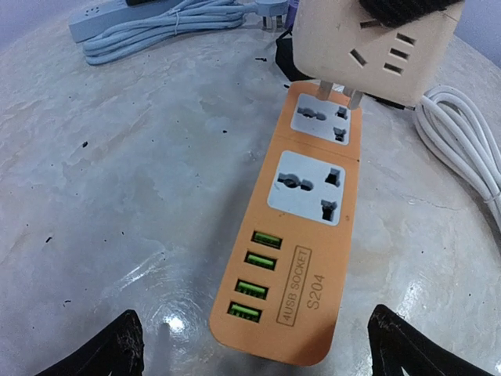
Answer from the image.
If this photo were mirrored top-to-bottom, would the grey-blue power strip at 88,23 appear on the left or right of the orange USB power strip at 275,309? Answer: left
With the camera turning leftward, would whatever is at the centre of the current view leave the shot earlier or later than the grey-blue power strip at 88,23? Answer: earlier
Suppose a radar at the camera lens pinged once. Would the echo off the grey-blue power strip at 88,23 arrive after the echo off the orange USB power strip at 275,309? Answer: yes
